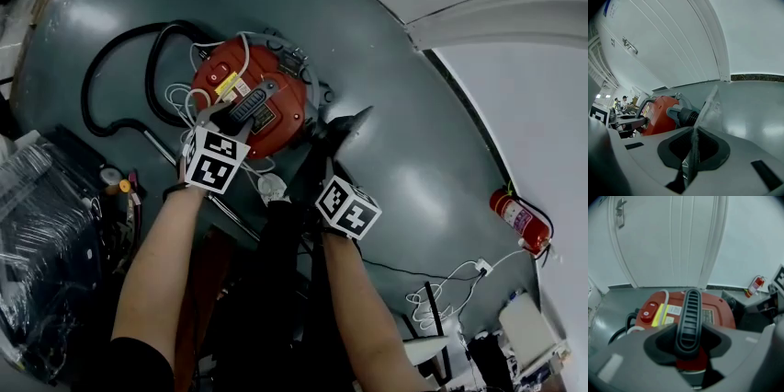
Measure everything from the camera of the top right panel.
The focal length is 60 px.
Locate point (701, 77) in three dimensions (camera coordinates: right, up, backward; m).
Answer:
(0.187, 0.245, -0.657)

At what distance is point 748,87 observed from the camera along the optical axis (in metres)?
0.354

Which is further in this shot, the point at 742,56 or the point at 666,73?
the point at 666,73

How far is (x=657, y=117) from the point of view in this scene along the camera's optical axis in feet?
0.521

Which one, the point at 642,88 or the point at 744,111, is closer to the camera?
the point at 744,111

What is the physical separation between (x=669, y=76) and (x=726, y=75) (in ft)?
2.472

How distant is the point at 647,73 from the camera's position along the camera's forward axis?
96.5 cm

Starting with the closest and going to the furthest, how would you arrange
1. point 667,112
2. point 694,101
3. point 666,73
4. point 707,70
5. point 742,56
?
1. point 667,112
2. point 742,56
3. point 707,70
4. point 694,101
5. point 666,73

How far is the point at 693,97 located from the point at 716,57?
48.6 cm

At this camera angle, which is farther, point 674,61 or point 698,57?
point 674,61

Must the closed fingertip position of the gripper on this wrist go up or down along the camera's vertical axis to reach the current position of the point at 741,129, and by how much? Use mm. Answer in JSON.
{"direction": "down", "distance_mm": 187}

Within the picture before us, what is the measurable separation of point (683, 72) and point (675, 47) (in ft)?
0.973

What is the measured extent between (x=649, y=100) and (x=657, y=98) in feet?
0.103

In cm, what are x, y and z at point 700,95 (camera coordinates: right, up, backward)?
(17.0, 3.4, -65.5)

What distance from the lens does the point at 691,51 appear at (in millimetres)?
419

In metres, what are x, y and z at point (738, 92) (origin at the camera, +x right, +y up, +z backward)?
(0.481, 0.054, -0.405)

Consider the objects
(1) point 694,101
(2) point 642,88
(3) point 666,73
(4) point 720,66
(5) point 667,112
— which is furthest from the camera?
(2) point 642,88

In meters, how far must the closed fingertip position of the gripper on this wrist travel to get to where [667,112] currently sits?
0.083

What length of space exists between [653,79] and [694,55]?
97.2 centimetres

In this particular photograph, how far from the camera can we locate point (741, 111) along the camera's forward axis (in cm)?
33.2

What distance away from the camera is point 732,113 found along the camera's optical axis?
0.374 m

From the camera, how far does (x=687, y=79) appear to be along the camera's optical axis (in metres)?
0.770

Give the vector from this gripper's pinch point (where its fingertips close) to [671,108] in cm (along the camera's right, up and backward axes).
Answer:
(-5.2, 2.5, -5.7)

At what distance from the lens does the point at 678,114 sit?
16.6cm

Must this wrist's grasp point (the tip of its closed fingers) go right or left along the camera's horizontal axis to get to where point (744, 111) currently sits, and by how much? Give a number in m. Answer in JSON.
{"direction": "right", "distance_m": 0.450}

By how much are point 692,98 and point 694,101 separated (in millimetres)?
52

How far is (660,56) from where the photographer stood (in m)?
0.549
